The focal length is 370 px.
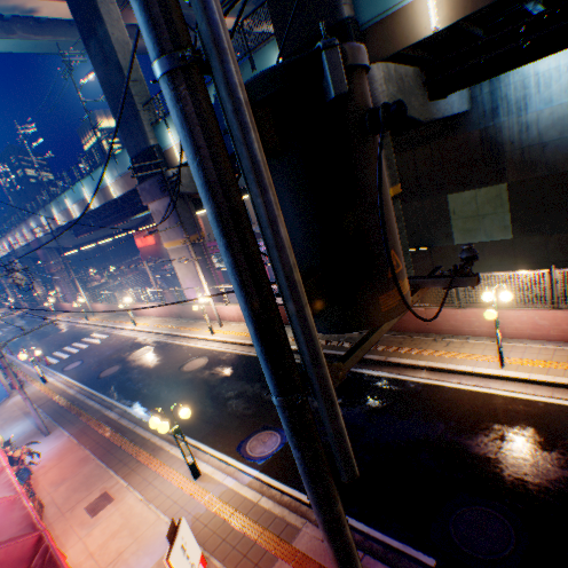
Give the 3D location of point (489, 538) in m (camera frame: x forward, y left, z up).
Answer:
(6.36, -3.62, -4.53)

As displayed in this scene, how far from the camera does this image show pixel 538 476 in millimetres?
7240

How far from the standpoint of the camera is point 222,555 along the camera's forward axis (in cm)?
715

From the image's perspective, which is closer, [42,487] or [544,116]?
[42,487]

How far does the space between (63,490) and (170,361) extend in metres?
8.54

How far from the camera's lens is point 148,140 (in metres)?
22.5

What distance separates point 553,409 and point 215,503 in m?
8.39

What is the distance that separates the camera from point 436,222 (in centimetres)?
2301

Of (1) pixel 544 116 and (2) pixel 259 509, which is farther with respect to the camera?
(1) pixel 544 116

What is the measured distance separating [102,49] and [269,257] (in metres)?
25.9

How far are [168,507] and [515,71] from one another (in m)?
22.7

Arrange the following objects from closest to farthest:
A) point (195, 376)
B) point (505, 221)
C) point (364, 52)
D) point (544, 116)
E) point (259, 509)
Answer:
point (364, 52) → point (259, 509) → point (195, 376) → point (544, 116) → point (505, 221)

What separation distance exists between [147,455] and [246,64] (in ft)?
53.3

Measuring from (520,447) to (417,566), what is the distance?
3622 millimetres

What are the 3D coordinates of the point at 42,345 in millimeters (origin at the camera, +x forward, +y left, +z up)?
(31272, 21392, -5499)

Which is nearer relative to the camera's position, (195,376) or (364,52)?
(364,52)

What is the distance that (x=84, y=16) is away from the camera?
2162cm

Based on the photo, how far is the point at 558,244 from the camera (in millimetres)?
19566

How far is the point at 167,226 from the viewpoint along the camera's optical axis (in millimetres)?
24615

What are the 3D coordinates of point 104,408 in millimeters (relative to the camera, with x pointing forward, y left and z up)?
(15277, 7814, -5431)

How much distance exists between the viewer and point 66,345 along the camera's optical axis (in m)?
28.7

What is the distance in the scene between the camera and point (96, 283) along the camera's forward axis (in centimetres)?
6172

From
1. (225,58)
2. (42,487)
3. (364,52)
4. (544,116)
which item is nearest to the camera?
(225,58)
